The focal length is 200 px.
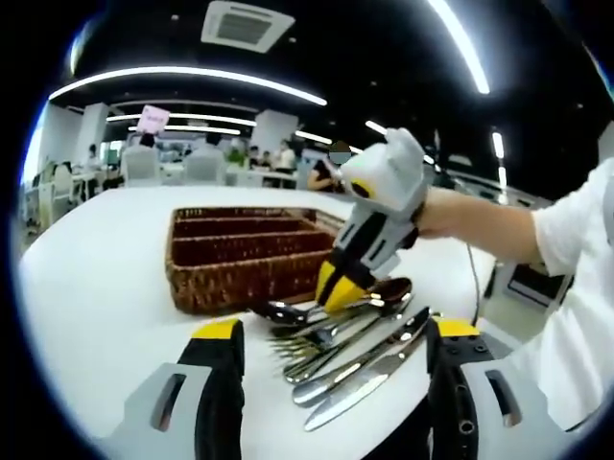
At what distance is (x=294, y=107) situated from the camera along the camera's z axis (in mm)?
3599

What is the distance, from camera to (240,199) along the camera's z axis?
74.2 cm

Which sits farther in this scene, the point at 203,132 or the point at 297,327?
the point at 203,132

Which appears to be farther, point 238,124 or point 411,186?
point 238,124

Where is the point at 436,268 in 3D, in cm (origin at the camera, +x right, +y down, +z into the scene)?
(25.1, 7.5, 40.2)

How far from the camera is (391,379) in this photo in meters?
0.14

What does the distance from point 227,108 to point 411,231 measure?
4530 mm

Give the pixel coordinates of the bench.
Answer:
[106, 287]

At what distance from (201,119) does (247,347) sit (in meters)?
4.72

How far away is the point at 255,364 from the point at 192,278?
0.09 metres

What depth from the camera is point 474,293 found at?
1.005 feet

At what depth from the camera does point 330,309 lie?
0.690 feet

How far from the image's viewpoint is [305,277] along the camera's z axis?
24.1cm

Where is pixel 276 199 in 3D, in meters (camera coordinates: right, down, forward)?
(-0.207, -0.155, 0.860)

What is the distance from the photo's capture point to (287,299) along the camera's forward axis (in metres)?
0.23

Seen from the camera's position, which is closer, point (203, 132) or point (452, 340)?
point (452, 340)

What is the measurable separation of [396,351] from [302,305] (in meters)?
0.12

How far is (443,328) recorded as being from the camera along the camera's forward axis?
0.277 ft
